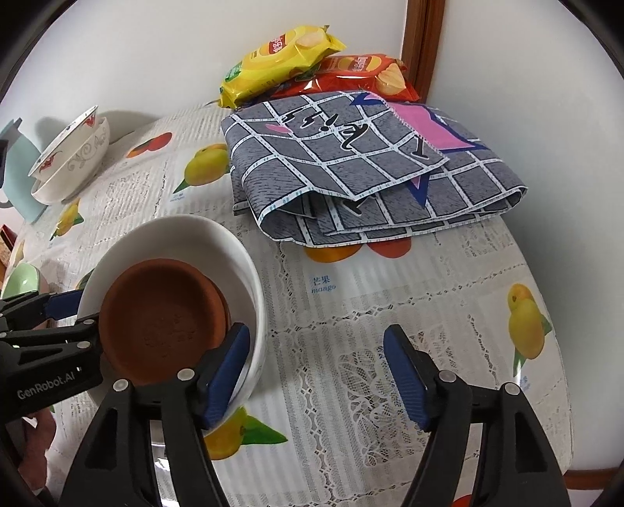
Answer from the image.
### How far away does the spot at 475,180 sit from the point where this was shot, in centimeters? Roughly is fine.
17 cm.

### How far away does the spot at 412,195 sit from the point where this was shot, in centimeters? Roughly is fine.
18 cm.

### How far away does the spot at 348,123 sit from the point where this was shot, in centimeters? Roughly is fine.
20 cm.

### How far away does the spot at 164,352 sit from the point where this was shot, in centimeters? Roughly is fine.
10 cm.

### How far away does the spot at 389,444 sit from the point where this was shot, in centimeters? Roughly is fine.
11 cm.

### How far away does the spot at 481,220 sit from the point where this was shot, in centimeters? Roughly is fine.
18 cm.

